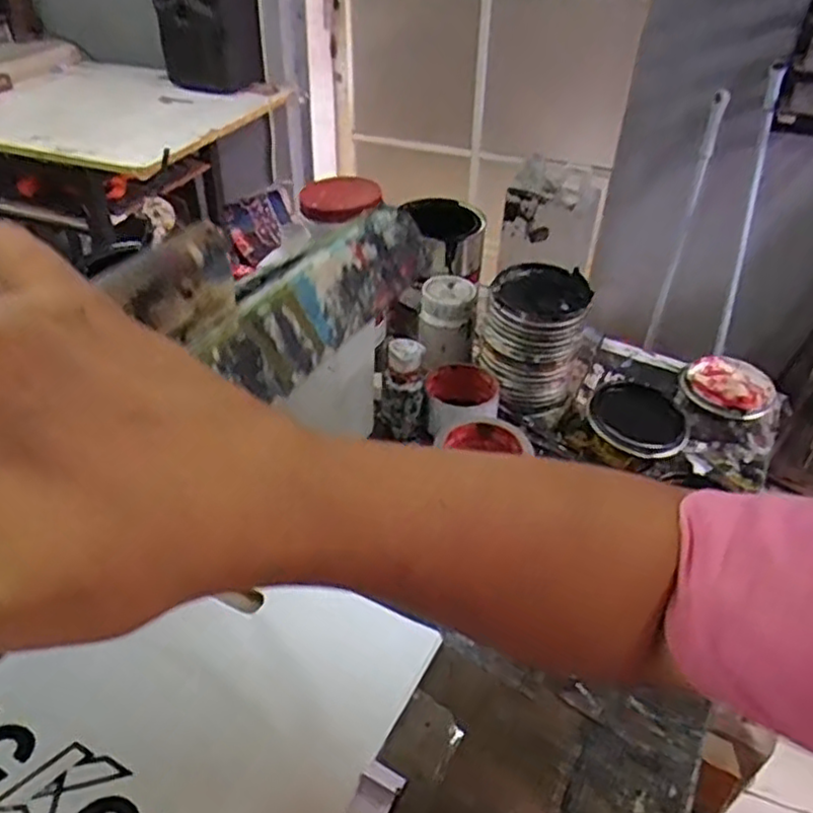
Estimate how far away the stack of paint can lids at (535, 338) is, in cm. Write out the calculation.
Opposite edges: (535, 262), (535, 413)
Real size ≈ 16.2 cm
Size in the image = 413 - 262 = 151 px
Focal length ≈ 700 px
Depth = focal length × real size / size in the image = 700 × 16.2 / 151 = 75.1 cm
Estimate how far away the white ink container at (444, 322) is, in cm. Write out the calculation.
Opposite edges: (445, 274), (435, 369)
Real size ≈ 10.9 cm
Size in the image = √((445 - 435)² + (369 - 274)²) = 96 px
Depth = focal length × real size / size in the image = 700 × 10.9 / 96 = 79.5 cm
